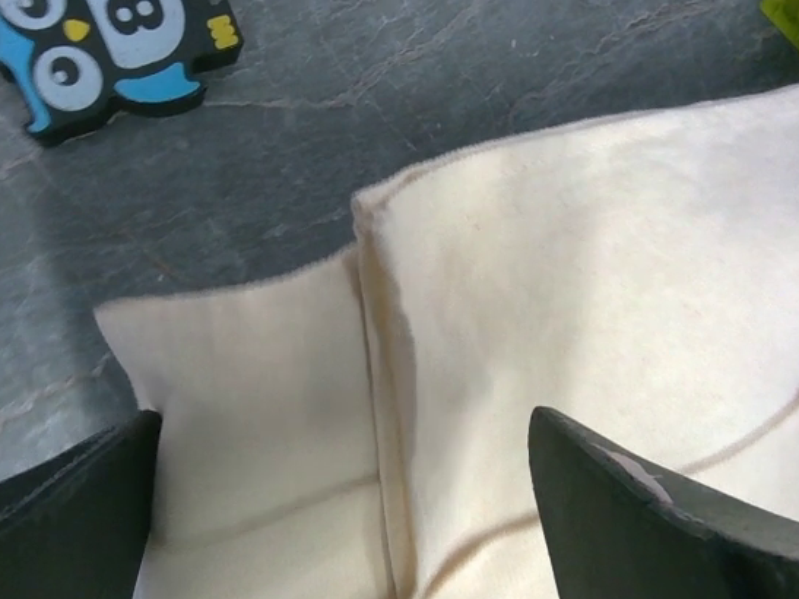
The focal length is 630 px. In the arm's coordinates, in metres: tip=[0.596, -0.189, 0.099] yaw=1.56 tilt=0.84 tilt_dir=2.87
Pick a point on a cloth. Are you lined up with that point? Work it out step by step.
Cloth: at (675, 271)
Where the gripper would land if lowered straight down: (328, 413)
Gap right in the image ~ 0.098 m
Gap up in the image ~ 0.037 m
Image right, in the arm's axes = (cos(yaw), sin(yaw)) = (cos(1.56), sin(1.56)) = (0.011, 1.000)
Image up, in the arm's axes = (-sin(yaw), cos(yaw)) = (-1.000, 0.011)
Move = gap right * image right + gap up * image up = 0.098 * (0.011, 1.000) + 0.037 * (-1.000, 0.011) = (-0.036, 0.098) m
New position = tip + move = (0.596, -0.189) + (-0.036, 0.098) = (0.560, -0.091) m
Length of the move = sqrt((-0.036)**2 + 0.098**2) = 0.104 m
Lined up (within 0.02 m)? 0.104 >= 0.02, so no
